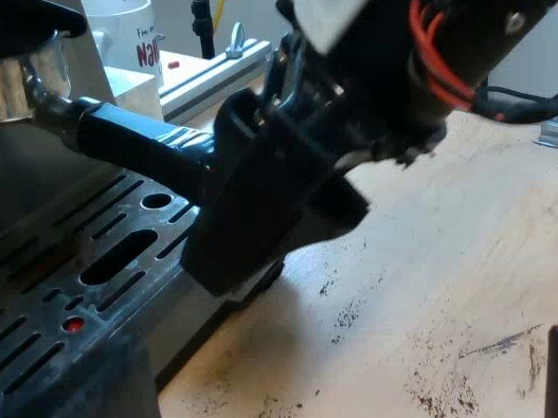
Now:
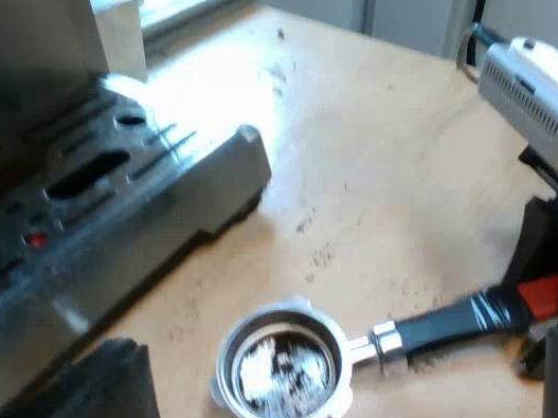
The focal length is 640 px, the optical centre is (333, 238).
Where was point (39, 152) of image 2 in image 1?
[72, 240]
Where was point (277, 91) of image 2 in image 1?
hidden
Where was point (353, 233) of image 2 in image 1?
[374, 290]
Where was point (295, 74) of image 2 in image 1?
hidden
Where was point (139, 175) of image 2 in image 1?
[165, 253]
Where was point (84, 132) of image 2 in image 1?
[112, 216]
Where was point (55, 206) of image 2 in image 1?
[89, 291]
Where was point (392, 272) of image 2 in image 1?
[415, 327]
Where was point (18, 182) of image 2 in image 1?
[53, 270]
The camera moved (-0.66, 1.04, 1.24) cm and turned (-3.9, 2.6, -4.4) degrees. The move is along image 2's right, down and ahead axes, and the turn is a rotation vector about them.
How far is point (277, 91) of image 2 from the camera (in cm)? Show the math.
Same point in image 1: hidden, so can't triangulate
Depth ≈ 56.7 cm
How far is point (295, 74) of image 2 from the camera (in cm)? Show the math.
Same point in image 1: hidden, so can't triangulate
Depth ≈ 59.6 cm
